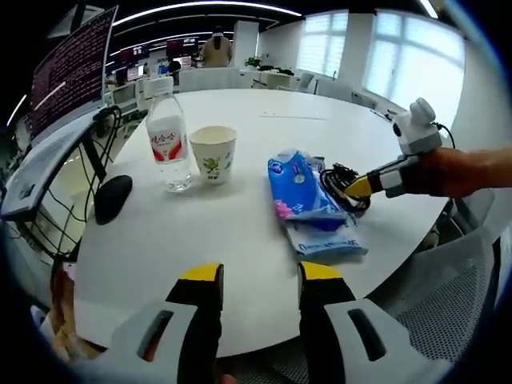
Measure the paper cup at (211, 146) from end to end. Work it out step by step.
Real size: about 9.3 cm
Edge pixels: (206, 183), (214, 126)
Apparent size = sqrt((214 - 206)^2 + (183 - 126)^2) = 58 px
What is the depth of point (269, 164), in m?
0.282
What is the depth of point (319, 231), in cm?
20.9
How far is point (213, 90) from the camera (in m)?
0.910
